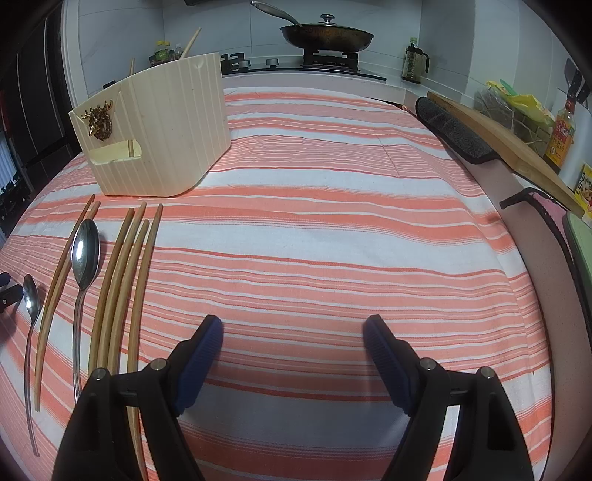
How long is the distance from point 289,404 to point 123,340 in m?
0.11

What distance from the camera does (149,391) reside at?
0.175ft

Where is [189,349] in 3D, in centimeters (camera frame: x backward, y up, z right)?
(-7.9, -3.8, -4.1)

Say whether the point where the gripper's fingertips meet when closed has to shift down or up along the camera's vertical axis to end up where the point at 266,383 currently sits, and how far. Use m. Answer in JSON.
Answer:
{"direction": "down", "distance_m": 0.026}

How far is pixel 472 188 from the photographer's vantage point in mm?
192

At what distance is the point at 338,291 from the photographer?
128mm

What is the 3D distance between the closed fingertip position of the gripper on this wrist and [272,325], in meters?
0.02

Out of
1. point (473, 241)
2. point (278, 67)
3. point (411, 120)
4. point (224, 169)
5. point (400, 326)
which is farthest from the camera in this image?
point (278, 67)

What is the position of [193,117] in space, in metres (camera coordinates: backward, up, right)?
(-0.164, 0.125, -0.089)

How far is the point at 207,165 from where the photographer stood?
0.21m

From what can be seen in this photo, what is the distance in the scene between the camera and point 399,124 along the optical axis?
30.9 centimetres

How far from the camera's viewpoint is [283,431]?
82mm

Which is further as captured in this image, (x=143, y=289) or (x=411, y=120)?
(x=411, y=120)

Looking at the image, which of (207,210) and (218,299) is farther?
(207,210)

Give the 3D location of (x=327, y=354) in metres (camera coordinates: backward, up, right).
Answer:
(-0.106, -0.050, 0.018)

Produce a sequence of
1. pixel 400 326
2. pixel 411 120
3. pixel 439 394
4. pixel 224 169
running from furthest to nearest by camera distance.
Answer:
1. pixel 411 120
2. pixel 224 169
3. pixel 400 326
4. pixel 439 394

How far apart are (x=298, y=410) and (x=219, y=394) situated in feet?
0.13

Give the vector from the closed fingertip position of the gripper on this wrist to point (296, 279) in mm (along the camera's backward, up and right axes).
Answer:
(-4, 22, 2)

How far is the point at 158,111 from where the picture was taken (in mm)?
127

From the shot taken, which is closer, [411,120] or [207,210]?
[207,210]

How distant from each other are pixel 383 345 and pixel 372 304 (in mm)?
39

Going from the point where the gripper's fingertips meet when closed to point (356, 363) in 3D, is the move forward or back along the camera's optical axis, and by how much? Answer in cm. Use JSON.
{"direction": "back", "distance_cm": 2.7}

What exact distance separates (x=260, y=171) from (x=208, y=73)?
0.12 m

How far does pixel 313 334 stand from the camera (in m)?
0.11

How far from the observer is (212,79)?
166 millimetres

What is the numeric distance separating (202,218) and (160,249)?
4.1cm

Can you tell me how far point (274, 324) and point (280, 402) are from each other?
42 millimetres
